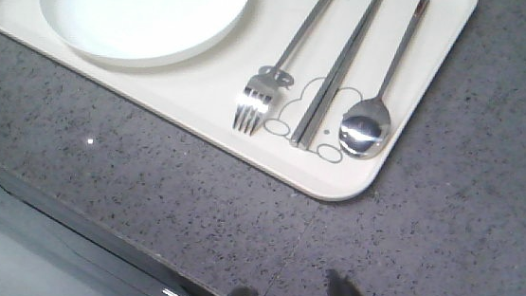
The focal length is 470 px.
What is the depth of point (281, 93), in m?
0.378
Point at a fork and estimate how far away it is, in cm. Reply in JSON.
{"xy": [263, 86], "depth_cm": 36.9}
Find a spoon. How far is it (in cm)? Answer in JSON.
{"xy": [366, 126], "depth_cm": 35.5}
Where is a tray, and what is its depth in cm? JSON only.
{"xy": [195, 91], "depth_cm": 37.8}
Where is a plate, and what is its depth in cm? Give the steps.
Pixel: (123, 20)
Opposite edges: (46, 20), (236, 20)
Apparent size = 236 - 46 = 190 px
True size: about 16.3 cm
Distance = focal length * true size / apparent size = 470 * 16.3 / 190 = 40.3 cm
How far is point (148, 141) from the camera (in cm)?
35.6
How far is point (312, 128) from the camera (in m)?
0.360
